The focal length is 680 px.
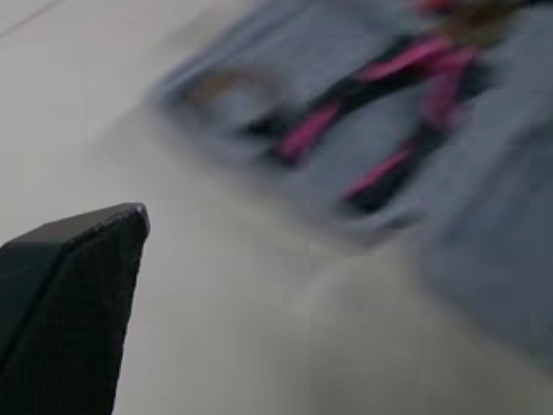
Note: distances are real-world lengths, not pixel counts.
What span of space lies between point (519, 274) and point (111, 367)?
177 millimetres

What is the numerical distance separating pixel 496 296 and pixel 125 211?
0.17 metres

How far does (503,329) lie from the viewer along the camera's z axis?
8.49 inches

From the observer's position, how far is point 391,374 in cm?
21.5

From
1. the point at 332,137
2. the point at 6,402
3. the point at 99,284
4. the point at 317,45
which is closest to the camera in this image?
the point at 6,402

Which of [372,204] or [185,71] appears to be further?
[185,71]

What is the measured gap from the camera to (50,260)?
73mm

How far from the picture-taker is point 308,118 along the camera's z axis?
0.28m

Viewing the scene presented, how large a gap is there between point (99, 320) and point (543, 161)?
0.732 feet

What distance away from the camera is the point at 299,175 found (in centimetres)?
26.1

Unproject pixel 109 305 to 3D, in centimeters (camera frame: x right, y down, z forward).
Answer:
(-2.1, 1.2, 8.7)

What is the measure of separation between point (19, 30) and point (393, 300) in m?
0.24

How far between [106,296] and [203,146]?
0.20 metres

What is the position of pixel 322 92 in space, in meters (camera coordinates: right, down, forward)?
(0.020, -0.050, 0.292)

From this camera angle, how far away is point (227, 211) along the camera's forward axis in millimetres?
262

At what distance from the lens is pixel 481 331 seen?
0.732 ft

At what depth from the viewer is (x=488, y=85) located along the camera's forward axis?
289 mm

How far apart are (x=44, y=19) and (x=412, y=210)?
221 millimetres

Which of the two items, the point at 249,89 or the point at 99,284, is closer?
the point at 99,284

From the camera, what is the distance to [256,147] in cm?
27.4

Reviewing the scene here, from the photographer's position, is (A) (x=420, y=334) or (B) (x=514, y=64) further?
(B) (x=514, y=64)

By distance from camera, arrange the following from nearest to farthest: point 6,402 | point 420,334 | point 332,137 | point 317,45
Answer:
point 6,402 → point 420,334 → point 332,137 → point 317,45

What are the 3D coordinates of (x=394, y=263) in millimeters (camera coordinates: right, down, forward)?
(42, 20, 242)
